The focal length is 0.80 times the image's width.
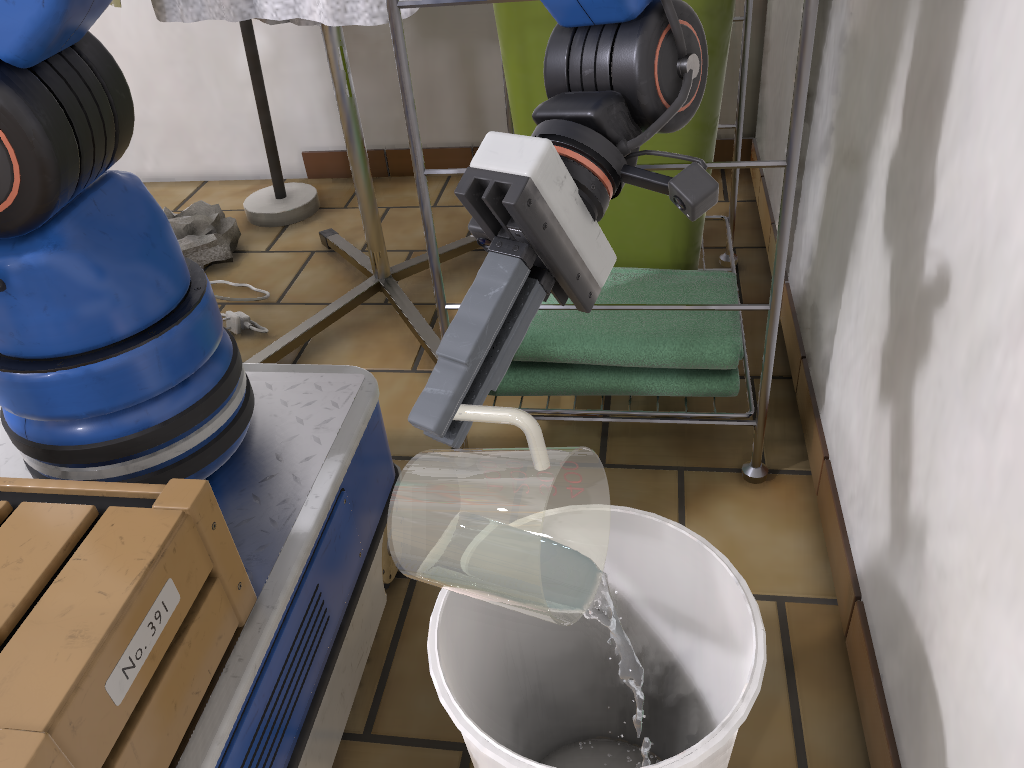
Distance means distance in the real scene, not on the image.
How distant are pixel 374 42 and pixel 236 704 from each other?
63.26 inches

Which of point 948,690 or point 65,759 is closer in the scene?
point 65,759

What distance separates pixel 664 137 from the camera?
1.091 meters

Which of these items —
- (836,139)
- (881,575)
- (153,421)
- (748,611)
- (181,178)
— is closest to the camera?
(748,611)

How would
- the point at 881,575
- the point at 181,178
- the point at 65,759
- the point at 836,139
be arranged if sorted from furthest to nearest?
the point at 181,178
the point at 836,139
the point at 881,575
the point at 65,759

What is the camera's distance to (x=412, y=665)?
905 millimetres

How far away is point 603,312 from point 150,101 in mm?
1490

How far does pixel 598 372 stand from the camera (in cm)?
106.7

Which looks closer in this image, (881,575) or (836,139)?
(881,575)

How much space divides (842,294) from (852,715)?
45.6cm

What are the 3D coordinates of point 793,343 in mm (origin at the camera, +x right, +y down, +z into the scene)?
(425, -61, 1245)

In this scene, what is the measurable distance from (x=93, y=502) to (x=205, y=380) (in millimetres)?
169

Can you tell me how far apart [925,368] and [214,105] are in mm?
1819

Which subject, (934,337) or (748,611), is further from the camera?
(934,337)

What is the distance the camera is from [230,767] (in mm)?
577

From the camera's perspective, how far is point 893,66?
2.511ft

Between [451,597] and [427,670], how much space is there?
33.5 centimetres

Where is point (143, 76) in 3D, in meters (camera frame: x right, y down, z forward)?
(-0.882, -0.736, 1.973)

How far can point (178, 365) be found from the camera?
2.274ft

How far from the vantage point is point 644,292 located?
1.108 m

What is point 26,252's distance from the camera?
1.986ft

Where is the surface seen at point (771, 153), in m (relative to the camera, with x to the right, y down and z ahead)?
(0.497, -0.441, 1.579)

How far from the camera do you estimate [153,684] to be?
528 millimetres
